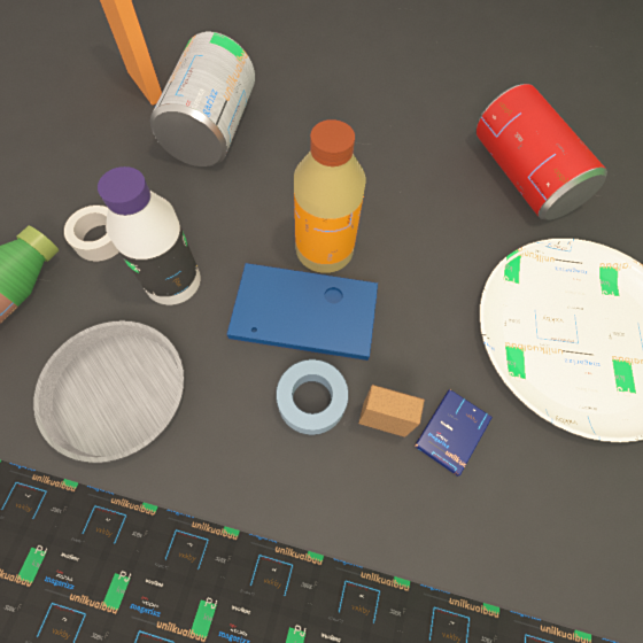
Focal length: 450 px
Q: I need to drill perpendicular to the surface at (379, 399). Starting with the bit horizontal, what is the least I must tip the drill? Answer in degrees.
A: 90 deg
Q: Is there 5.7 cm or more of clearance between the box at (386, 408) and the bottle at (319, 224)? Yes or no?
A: yes
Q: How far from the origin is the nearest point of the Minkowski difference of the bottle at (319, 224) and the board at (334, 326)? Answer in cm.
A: 0.8 cm
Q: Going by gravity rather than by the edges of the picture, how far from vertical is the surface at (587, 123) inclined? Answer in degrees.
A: 90 deg
